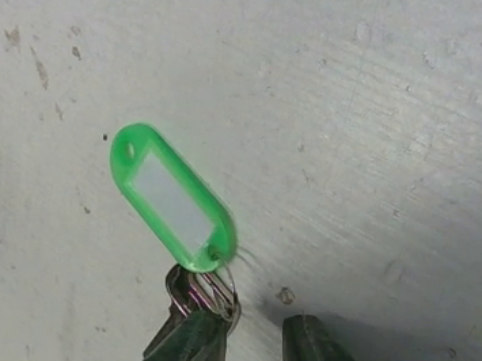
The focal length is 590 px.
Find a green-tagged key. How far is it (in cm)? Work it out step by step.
Location: (178, 206)
Opposite edges: (118, 132), (225, 264)
Size in pixels = √((225 - 118)² + (264 - 132)²) = 170 px
True size ≈ 4.9 cm
Distance from the camera = focal length · true size / size in pixels = 590 · 4.9 / 170 = 17.0 cm
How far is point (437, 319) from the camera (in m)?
0.126
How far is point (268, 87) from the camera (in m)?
0.134
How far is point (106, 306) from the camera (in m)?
0.206
